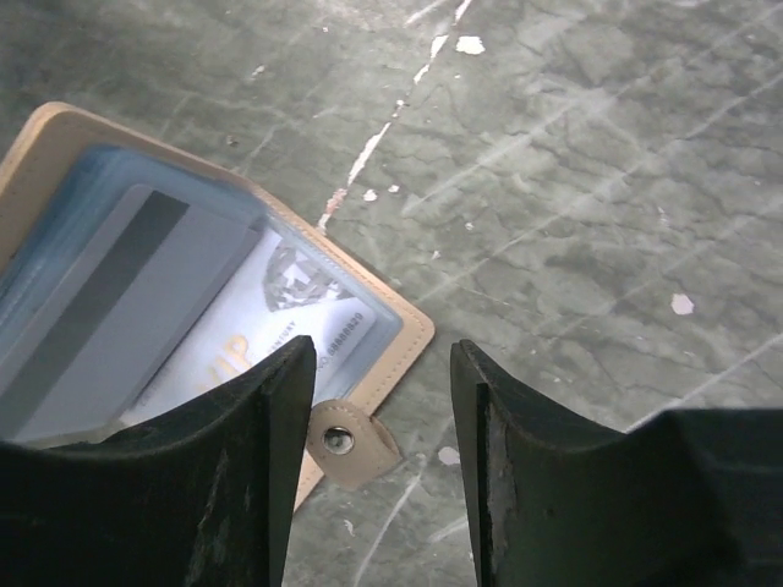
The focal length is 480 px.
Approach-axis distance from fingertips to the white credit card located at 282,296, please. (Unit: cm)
Still 2.2 cm.

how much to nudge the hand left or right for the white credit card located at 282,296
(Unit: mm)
38 mm left or so.

